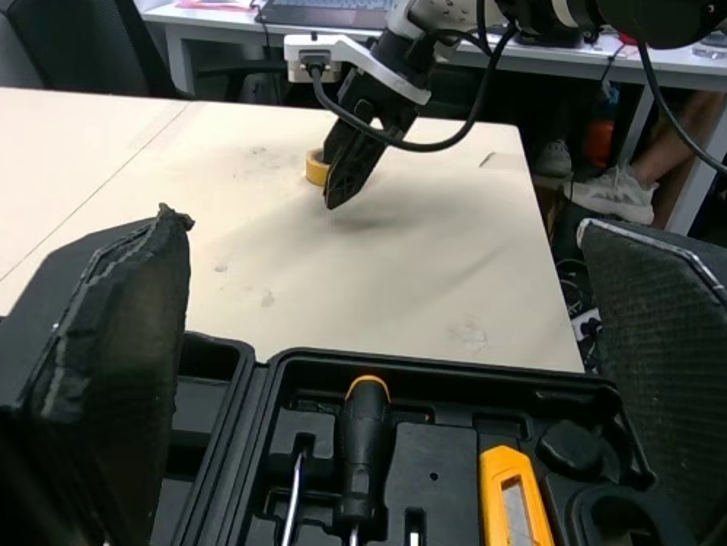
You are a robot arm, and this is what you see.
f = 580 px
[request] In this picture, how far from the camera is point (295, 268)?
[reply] Its depth is about 17 inches.
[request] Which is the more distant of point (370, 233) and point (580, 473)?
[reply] It would be point (370, 233).
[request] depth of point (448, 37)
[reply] Close to 17 inches.
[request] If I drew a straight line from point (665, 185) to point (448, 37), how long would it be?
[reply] approx 44 inches
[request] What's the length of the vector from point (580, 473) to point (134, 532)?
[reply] My estimate is 9 inches.
